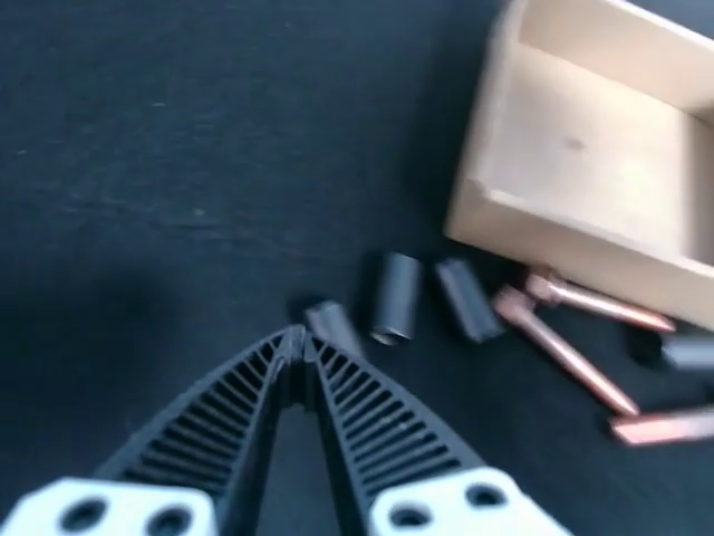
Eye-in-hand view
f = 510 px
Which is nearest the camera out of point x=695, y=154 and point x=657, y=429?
point x=657, y=429

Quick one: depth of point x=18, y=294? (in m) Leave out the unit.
0.182

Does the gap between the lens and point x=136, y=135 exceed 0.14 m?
Yes.

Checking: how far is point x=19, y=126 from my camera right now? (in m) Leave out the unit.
0.202

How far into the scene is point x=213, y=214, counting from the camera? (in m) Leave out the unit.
0.205

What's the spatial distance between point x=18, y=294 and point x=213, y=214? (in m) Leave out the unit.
0.074

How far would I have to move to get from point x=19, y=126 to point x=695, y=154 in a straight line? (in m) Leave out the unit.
0.311

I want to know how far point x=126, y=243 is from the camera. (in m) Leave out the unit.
0.196

